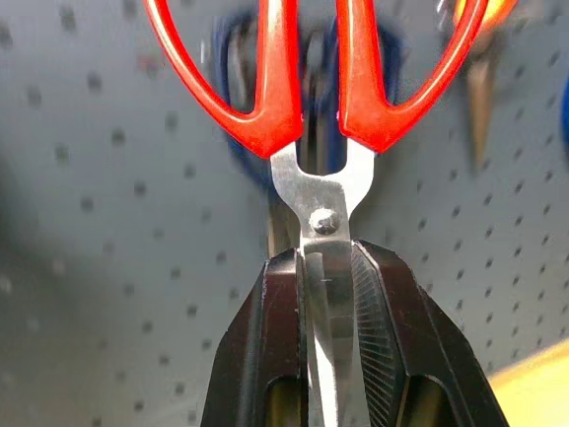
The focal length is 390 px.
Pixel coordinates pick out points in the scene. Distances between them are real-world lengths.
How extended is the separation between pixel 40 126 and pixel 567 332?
0.394 metres

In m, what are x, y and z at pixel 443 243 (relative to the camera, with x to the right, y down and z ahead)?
(0.107, 0.020, 0.260)

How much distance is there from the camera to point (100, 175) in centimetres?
19.6

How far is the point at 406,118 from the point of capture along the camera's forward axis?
0.311 ft

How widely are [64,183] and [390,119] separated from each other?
0.550 ft

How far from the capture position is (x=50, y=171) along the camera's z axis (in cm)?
19.1

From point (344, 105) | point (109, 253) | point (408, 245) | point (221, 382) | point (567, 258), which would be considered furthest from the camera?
point (567, 258)

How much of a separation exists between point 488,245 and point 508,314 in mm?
75

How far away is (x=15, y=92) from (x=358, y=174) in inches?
6.69

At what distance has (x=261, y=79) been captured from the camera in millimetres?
93

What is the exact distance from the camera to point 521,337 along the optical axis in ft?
1.041

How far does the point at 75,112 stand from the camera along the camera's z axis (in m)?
0.187

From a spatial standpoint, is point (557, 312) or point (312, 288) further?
point (557, 312)

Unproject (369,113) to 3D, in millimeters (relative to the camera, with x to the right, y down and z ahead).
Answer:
(20, -24, 93)

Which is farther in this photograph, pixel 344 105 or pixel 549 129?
pixel 549 129

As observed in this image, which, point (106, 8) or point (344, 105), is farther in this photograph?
point (106, 8)

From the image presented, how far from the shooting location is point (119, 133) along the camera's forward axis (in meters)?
0.193

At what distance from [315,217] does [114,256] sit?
5.94 inches

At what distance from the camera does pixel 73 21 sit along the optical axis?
0.177 meters

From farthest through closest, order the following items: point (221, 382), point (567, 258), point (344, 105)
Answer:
point (567, 258)
point (344, 105)
point (221, 382)

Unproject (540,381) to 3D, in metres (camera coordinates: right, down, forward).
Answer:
(0.195, 0.128, 0.286)

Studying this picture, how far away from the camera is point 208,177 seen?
0.677ft

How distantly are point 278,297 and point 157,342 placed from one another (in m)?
0.189
